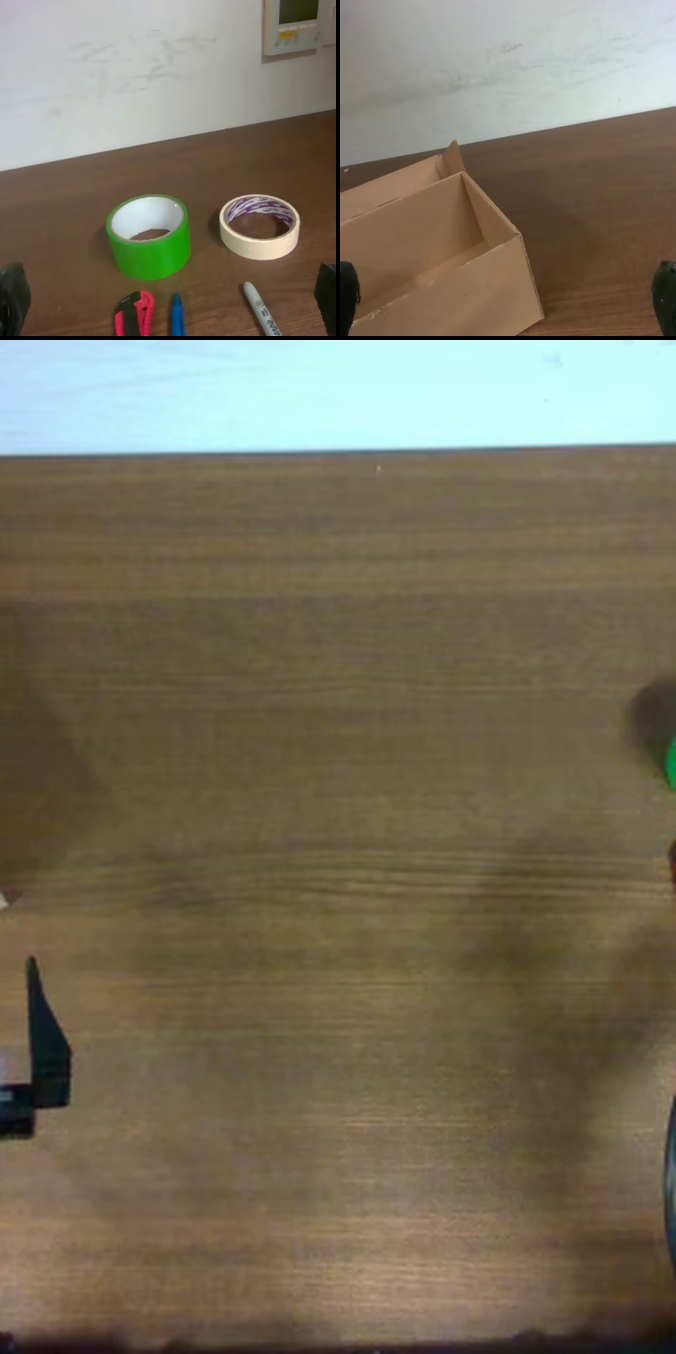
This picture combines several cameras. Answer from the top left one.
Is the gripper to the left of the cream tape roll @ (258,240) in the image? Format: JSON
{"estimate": true}
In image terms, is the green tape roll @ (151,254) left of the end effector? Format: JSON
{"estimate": true}
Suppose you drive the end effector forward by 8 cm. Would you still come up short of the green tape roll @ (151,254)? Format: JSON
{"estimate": true}
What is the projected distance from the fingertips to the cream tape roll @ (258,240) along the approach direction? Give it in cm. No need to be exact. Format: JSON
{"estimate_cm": 19}
